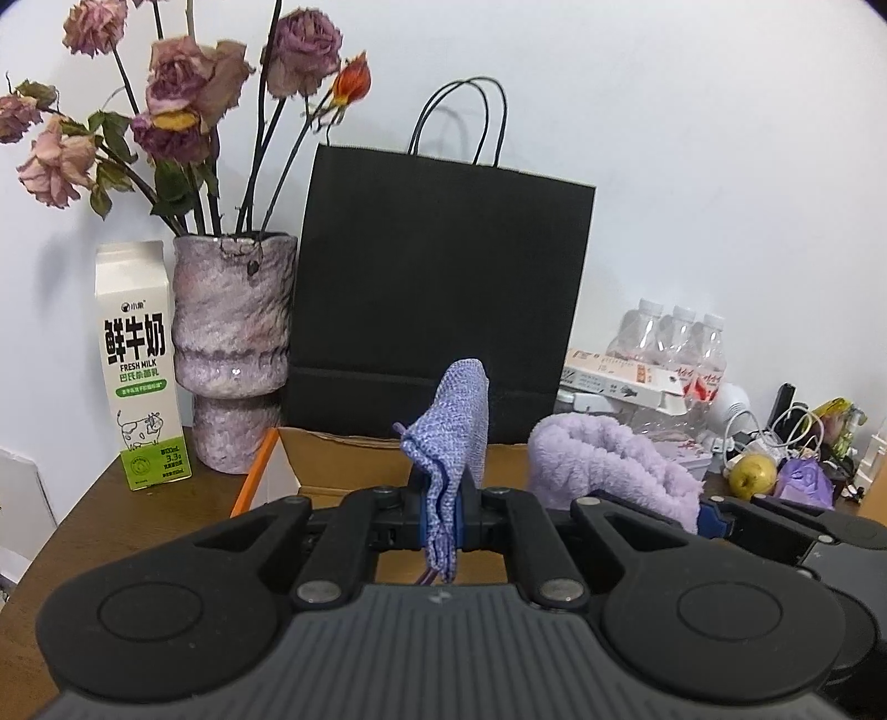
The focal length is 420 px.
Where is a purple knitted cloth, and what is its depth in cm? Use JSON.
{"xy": [580, 453], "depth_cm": 18.1}
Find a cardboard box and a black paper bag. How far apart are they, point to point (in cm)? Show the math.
Cardboard box: at (319, 466), depth ≈ 37.4 cm
Black paper bag: at (429, 263), depth ≈ 34.6 cm
Offset in the image plane ≈ 21.1 cm
Depth offset = 37.4 - 34.6 = 2.8 cm
Total distance = √(offset in the image plane² + depth offset²) = √(21.1² + 2.8²) = 21.3 cm
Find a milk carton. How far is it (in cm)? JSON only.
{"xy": [131, 273], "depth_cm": 27.8}
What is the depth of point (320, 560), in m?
0.07
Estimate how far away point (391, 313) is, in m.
0.36
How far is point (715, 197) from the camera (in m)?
0.46
